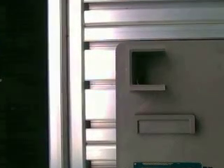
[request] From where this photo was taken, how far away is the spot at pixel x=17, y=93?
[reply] Close to 1220 millimeters.
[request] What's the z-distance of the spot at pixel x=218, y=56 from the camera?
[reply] It's 259 millimeters away.
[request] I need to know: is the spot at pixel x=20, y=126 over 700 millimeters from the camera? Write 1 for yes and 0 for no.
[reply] 1
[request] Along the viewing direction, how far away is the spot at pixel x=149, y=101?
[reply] Close to 270 millimeters.
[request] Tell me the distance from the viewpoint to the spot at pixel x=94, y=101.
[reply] Somewhere near 286 millimeters.
